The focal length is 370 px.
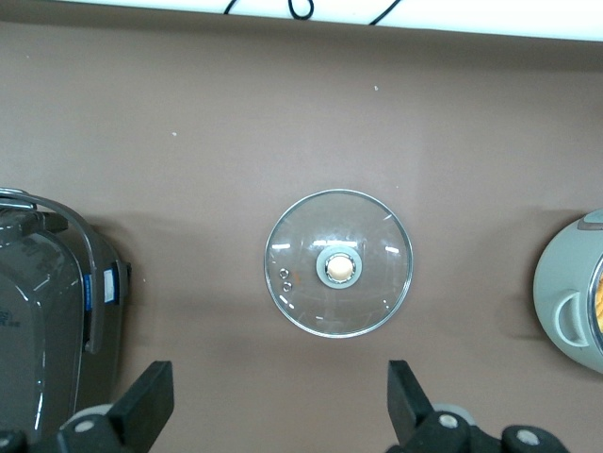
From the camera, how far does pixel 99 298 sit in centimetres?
46.8

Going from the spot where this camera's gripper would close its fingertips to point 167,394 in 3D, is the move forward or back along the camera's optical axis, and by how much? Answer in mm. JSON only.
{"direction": "back", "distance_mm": 19}

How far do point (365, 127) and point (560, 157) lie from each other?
0.323m

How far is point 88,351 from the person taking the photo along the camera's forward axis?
47.1cm

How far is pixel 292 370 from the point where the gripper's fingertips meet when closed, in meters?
0.464

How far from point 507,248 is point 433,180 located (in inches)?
6.44

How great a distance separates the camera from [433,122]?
597mm

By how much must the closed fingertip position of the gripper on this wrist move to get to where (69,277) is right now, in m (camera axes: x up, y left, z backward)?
(0.003, 0.284, -0.289)

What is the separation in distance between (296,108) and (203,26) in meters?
0.208

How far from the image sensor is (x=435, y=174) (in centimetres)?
59.7

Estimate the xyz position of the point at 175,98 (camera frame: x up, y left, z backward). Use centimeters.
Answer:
(21.9, 21.4, -60.4)

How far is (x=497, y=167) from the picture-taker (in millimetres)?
595

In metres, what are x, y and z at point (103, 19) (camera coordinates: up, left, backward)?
(0.354, 0.338, -0.607)

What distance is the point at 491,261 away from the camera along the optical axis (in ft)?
1.948

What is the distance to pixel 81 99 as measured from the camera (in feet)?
1.991

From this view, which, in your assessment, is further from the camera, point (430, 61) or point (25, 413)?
point (430, 61)

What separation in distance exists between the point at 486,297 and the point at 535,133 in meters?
0.281

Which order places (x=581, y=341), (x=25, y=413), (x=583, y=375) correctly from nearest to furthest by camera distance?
(x=25, y=413) < (x=581, y=341) < (x=583, y=375)

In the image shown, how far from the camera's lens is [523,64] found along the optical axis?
59.6cm

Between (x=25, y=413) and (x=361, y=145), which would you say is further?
(x=361, y=145)

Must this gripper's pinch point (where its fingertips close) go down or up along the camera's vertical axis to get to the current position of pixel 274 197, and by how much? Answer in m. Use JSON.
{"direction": "up", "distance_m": 0.116}

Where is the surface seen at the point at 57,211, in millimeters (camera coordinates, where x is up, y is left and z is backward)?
(25, 324, -475)

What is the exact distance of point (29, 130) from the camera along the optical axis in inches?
23.93

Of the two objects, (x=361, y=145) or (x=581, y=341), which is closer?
(x=581, y=341)

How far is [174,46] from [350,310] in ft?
1.725

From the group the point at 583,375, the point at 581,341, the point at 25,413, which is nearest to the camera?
the point at 25,413

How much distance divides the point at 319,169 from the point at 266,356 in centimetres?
31.9
